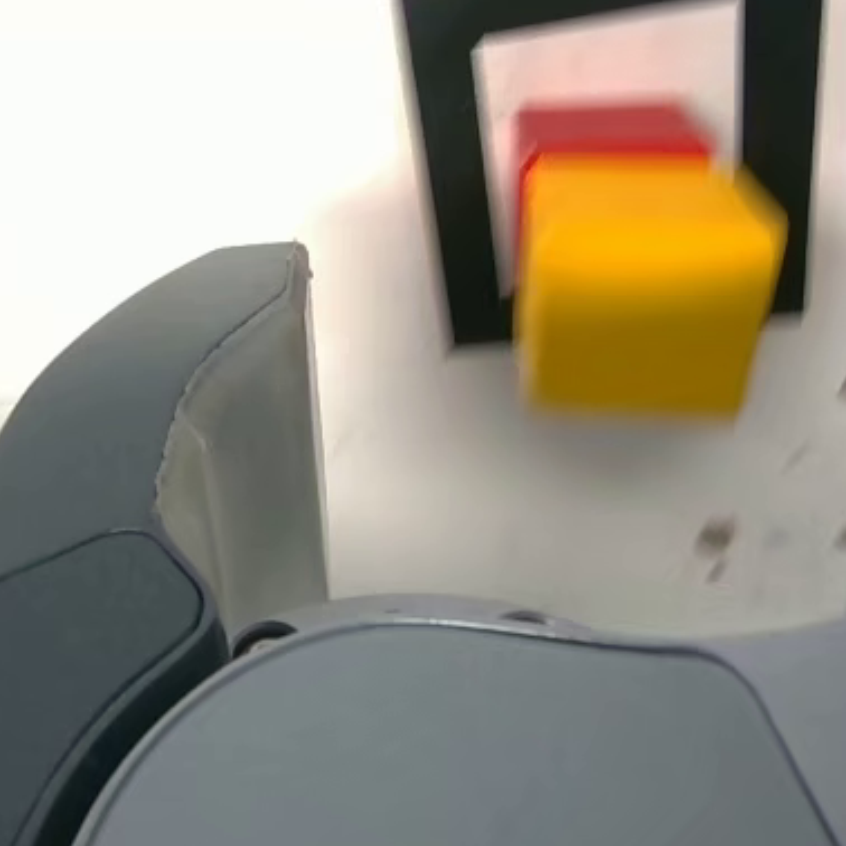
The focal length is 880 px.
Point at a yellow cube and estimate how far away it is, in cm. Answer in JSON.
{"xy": [650, 265], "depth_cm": 15.5}
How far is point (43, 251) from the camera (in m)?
0.269
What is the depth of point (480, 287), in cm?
24.9
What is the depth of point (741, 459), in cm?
26.1
